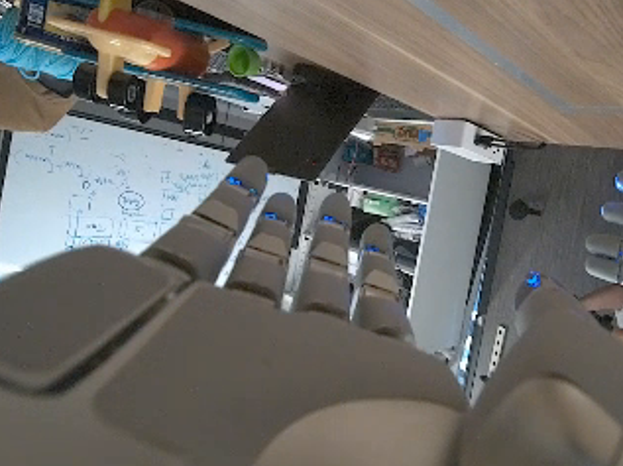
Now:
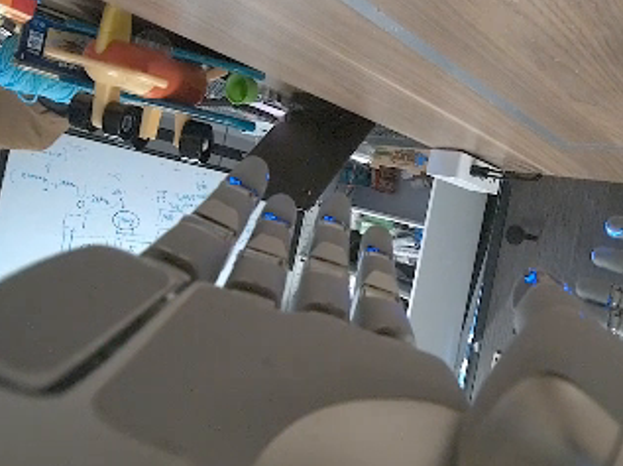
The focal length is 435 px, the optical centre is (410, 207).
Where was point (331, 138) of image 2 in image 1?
[332, 112]
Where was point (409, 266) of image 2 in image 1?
[413, 242]
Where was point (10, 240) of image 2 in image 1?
[17, 223]
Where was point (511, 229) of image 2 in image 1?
[515, 203]
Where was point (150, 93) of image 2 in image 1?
[153, 64]
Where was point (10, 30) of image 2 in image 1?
[11, 1]
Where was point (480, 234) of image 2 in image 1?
[484, 207]
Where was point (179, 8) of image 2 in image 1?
out of view
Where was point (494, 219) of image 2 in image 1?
[498, 190]
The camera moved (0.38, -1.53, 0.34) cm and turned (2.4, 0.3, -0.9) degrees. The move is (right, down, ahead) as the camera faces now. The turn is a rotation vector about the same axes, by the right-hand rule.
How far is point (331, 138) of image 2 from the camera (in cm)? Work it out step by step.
In image 1: (332, 112)
Lens distortion: small, but non-square pixels can throw off triangulation
Depth by eye ≈ 74.8 cm
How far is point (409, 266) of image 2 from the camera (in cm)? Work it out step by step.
In image 1: (413, 242)
Lens distortion: small
With the camera's turn undone = (413, 242) rotated by (-2.4, -0.3, 0.9) degrees = (410, 260)
Shift in y = 260 − 266 = -6 px, too small to triangulate
Depth by eye ≈ 205.4 cm
